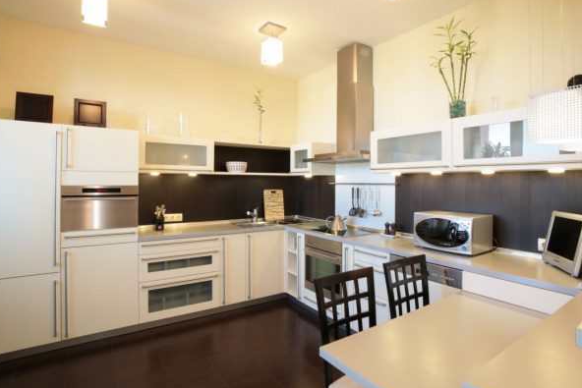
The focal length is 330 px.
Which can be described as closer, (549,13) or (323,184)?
(549,13)

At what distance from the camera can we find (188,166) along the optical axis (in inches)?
138

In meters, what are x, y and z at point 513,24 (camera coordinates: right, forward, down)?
(1.65, 2.33, -1.26)

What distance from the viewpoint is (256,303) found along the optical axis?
3.73 metres

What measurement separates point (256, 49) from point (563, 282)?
10.8 feet

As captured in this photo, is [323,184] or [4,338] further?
[323,184]

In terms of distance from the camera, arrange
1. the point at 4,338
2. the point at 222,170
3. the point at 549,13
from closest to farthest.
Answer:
the point at 549,13, the point at 4,338, the point at 222,170

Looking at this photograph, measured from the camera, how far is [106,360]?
8.59 feet

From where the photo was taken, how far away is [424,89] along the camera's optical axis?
117 inches

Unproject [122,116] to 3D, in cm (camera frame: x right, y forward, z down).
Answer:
(-179, 346, -83)

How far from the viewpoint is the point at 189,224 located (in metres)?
3.81

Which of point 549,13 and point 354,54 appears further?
point 354,54

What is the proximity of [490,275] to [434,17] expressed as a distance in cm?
220

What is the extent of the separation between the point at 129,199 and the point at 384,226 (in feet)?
8.12

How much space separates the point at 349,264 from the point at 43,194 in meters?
2.61

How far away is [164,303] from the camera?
127 inches

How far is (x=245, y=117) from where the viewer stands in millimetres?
4219

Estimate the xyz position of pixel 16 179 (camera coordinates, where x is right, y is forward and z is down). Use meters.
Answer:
(-2.12, 2.54, -0.12)

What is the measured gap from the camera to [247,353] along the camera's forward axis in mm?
2724

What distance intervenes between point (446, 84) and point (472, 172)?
0.74m

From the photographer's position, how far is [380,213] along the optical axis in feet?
11.2

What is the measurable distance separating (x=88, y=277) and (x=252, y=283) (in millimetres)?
1559

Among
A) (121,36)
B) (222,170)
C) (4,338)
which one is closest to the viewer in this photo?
(4,338)
